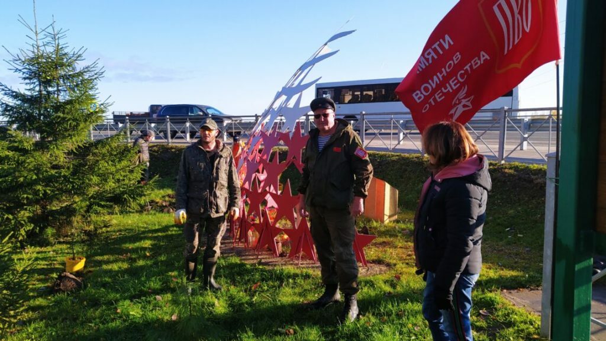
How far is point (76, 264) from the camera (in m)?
4.922
